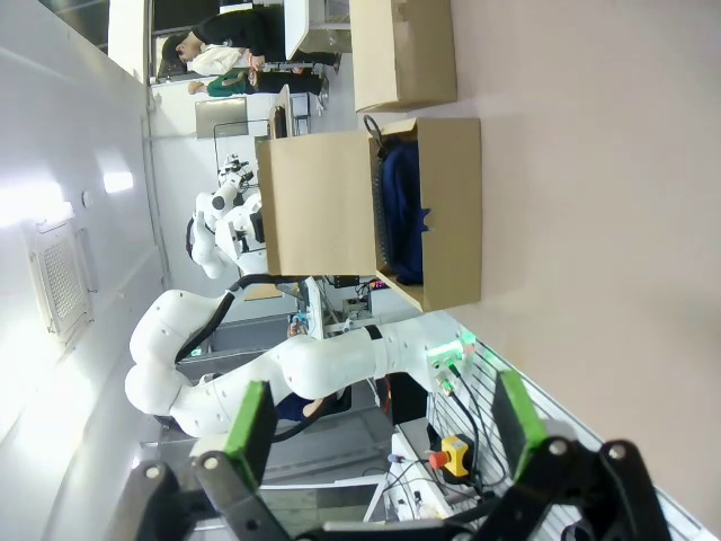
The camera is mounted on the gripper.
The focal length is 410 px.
> Estimate the camera's range to the spot at (180, 246). (in m) Digits only.
5.06
> Quick one: depth of the spot at (156, 79)? (in m) Digits only.
4.01
> How far away does the spot at (634, 338) sit from the point where this was shot? (in m) Digits only.
0.29
> From the camera, how far is the spot at (82, 449)? (in m) Digits only.
2.15
